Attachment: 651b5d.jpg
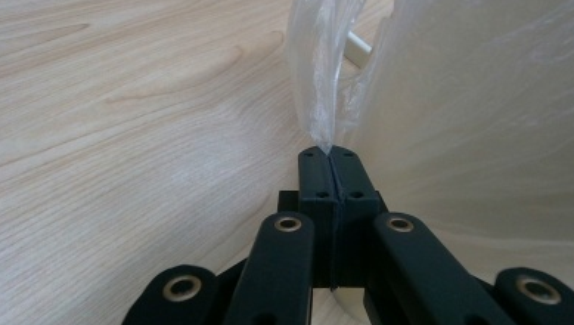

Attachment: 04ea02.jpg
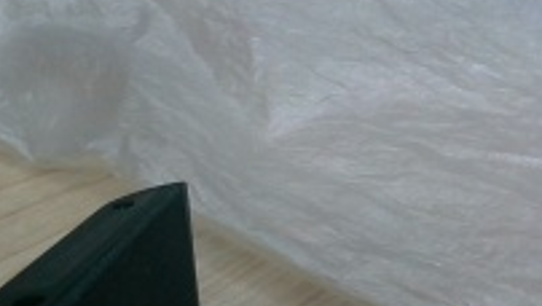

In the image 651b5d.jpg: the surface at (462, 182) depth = 16.1 centimeters
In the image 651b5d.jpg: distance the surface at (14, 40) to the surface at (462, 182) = 25.1 centimeters
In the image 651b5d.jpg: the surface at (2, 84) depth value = 16.2 centimeters
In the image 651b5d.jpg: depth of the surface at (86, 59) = 18.5 centimeters
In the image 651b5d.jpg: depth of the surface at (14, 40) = 17.8 centimeters
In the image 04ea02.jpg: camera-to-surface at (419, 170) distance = 13.6 centimeters
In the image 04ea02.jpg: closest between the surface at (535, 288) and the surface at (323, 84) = The surface at (535, 288)
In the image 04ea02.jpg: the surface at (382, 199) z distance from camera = 13.1 centimeters
